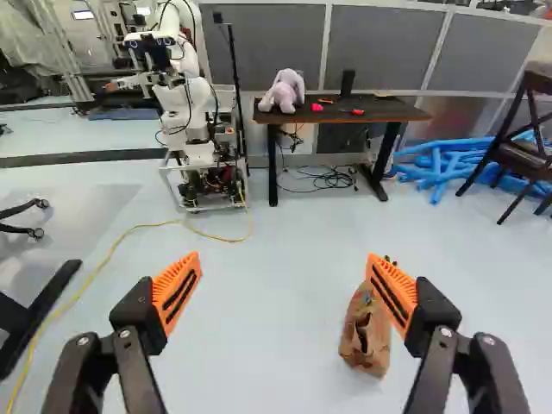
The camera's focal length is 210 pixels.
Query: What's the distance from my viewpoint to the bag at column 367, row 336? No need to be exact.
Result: 0.6 meters.
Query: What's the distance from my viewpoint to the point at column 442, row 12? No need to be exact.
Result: 1.3 meters.
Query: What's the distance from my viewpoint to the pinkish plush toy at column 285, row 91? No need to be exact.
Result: 1.2 meters.
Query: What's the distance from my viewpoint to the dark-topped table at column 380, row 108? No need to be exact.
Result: 1.3 meters.
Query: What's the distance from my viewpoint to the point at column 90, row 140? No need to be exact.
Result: 2.7 meters.
